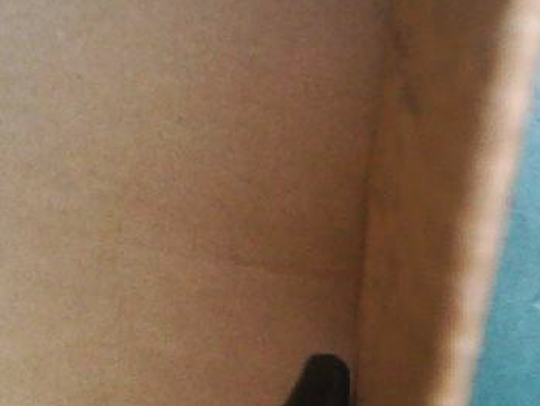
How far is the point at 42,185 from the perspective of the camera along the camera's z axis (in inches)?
7.15

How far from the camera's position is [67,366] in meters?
0.190

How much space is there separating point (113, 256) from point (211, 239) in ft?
0.075

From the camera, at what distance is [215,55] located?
0.173 m

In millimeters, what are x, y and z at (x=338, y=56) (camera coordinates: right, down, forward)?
(15, -32, 169)

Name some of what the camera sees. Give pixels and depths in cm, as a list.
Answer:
- box (96, 185): 18.0 cm

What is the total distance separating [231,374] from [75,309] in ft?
0.130

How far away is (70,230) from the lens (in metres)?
0.183

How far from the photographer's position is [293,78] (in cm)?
17.2

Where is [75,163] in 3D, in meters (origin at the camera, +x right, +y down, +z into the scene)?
(-0.044, -0.009, 0.180)

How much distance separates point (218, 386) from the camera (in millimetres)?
187

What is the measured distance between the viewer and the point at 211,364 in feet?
0.611

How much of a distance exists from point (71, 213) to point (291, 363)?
6.2cm

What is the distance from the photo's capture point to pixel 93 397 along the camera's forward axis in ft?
0.626

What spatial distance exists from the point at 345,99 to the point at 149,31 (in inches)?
1.79
